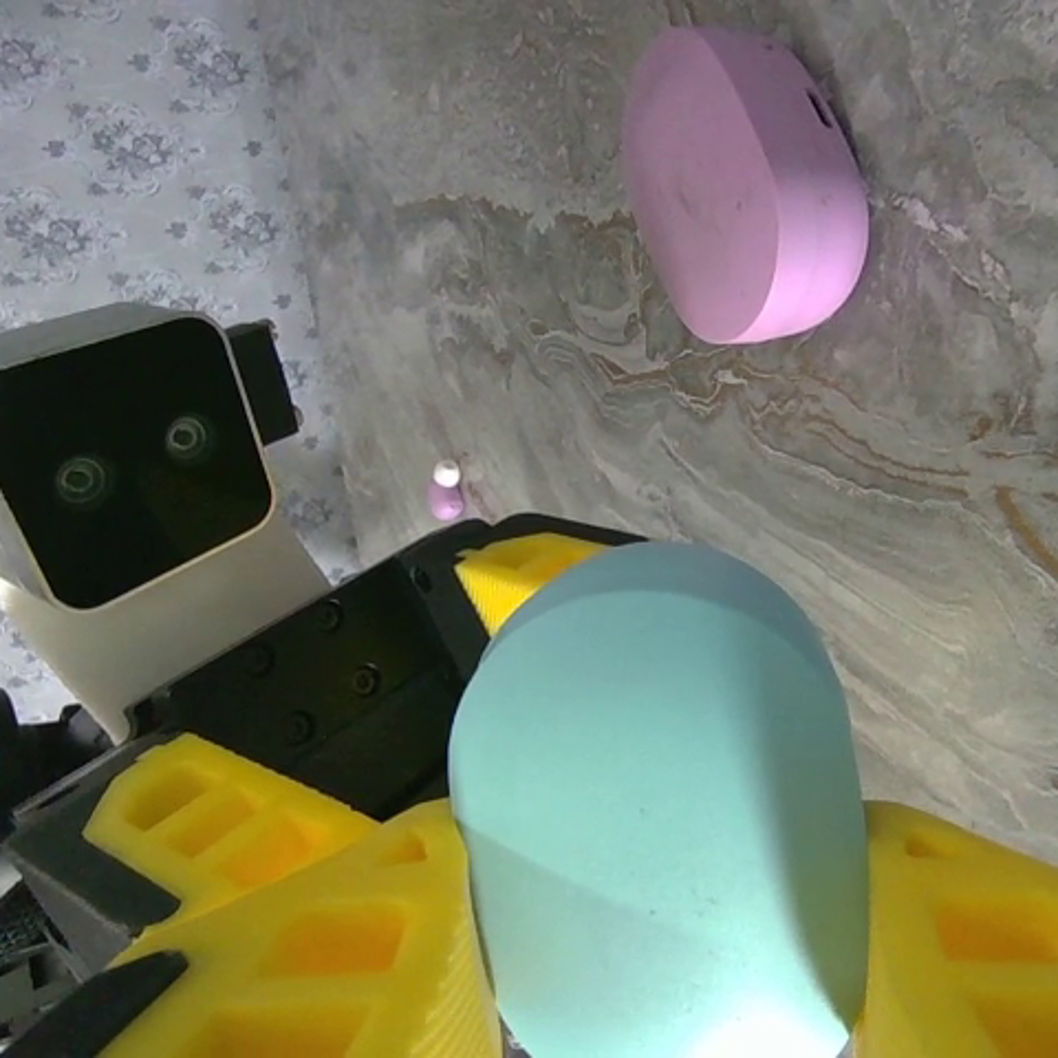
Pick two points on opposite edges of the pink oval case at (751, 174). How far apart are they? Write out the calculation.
Actual span ≈ 4.4 cm
Edges: (634, 217), (846, 140)
Apparent span = √((846 − 634)² + (217 − 140)²) = 226 px
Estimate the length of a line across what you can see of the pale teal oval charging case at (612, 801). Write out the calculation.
Actual span ≈ 3.9 cm
Edges: (452, 801), (860, 801)
Apparent span = 860 − 452 = 408 px
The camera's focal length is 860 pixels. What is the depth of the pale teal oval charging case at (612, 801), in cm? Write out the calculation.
Depth = focal length × actual span / apparent span = 860 × 3.9 / 408 = 8.2 cm
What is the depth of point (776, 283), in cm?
14.3
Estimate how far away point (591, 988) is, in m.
0.082
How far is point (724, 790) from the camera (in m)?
0.078
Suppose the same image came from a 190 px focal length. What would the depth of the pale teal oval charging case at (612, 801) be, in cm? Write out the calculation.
Depth = focal length × actual span / apparent span = 190 × 3.9 / 408 = 1.8 cm
